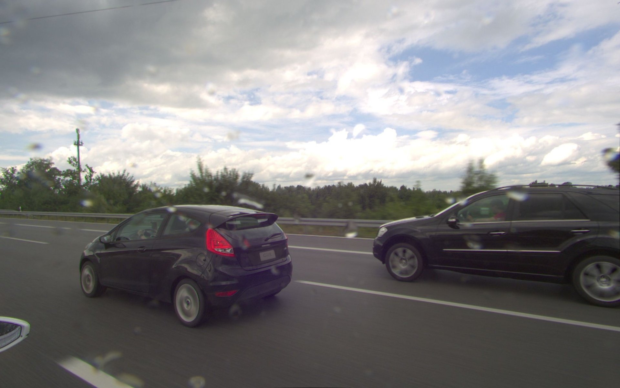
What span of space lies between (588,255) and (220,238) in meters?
5.20

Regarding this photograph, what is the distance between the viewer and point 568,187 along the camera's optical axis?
16.0ft

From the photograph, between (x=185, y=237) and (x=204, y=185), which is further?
(x=204, y=185)

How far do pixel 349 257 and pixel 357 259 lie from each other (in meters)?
0.30

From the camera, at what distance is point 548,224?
16.3 ft

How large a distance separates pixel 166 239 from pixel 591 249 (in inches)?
244

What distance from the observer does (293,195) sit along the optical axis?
28.4 meters

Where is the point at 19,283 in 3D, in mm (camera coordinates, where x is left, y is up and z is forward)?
(5482, -1516, 5981)

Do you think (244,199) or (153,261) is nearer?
(153,261)

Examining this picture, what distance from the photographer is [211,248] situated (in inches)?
141

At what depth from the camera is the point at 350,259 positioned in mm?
8543

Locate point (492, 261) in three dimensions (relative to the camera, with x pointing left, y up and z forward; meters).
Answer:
(-3.05, -0.98, 5.32)

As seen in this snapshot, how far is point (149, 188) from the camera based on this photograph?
125ft

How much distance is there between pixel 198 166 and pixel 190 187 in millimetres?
6333

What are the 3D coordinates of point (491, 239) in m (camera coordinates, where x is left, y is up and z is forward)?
(-3.04, -0.64, 5.31)

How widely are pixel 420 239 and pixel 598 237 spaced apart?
102 inches

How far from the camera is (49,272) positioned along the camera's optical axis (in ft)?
22.6

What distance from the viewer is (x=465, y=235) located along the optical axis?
5.56m

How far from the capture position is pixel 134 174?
4091cm

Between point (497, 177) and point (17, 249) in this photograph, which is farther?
point (497, 177)

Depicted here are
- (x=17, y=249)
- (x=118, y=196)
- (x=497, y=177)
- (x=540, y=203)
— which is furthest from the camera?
(x=118, y=196)

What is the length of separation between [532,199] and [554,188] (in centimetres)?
49

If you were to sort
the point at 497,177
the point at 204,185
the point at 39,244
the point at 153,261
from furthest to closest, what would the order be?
the point at 204,185
the point at 497,177
the point at 39,244
the point at 153,261
